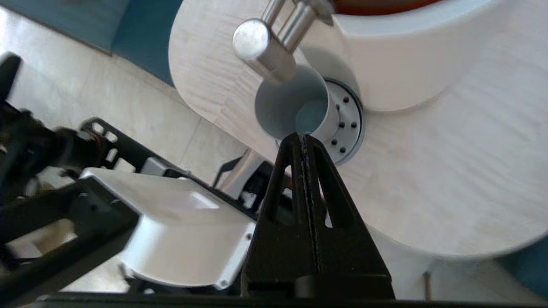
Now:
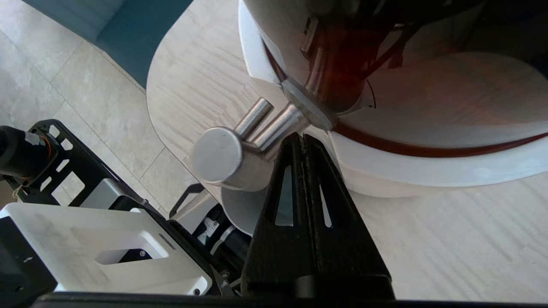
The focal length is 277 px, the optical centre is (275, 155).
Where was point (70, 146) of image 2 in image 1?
[114, 137]
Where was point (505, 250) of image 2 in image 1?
[523, 132]
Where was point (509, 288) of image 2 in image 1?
[531, 164]
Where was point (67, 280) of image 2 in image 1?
[149, 214]
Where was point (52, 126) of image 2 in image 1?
[96, 124]
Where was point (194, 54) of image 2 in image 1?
[205, 25]
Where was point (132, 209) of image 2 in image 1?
[180, 178]
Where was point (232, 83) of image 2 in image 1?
hidden
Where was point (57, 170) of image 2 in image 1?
[107, 159]
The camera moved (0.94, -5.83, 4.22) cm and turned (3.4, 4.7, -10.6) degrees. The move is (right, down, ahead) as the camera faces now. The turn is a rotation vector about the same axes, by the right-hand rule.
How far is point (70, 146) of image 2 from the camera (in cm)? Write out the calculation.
In image 1: (114, 137)
Lens distortion: small
With the camera's turn undone = (114, 137) rotated by (-3.4, -4.7, 10.6) degrees = (88, 120)
Disparity in y = 120 − 146 = -26 px
Pixels from centre = 120 − 155 = -35 px
Depth = (focal length × move down − pixels from centre × move ahead) / disparity = (277 × (-5.83) − (-35) × 4.22) / (-26) = (-1614.91 − (-147.7)) / (-26) = -1467.21 / (-26) = 56.4 cm
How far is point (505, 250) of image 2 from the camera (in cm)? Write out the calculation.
In image 1: (523, 132)
Lens distortion: small
With the camera's turn undone = (523, 132) rotated by (-3.4, -4.7, 10.6) degrees = (484, 190)
Disparity in y = 190 − 250 = -60 px
Pixels from centre = 190 − 155 = 35 px
Depth = (focal length × move down − pixels from centre × move ahead) / disparity = (277 × (-5.83) − 35 × 4.22) / (-60) = (-1614.91 − 147.7) / (-60) = -1762.61 / (-60) = 29.4 cm
